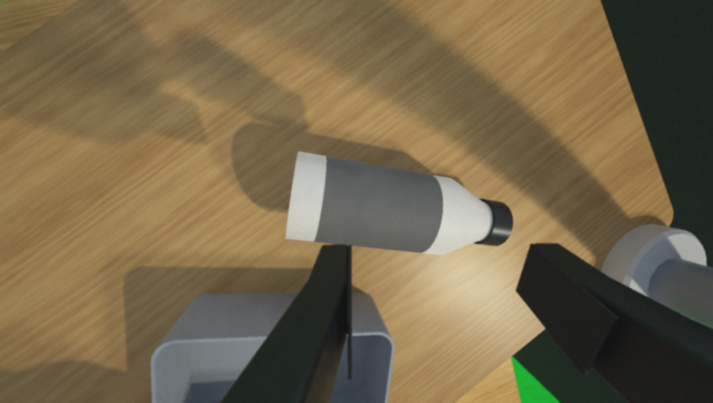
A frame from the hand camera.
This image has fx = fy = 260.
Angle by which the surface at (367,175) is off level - 48°
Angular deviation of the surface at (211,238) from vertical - 90°
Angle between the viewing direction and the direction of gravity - 15°
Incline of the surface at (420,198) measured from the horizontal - 27°
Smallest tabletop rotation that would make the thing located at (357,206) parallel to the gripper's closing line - 10°
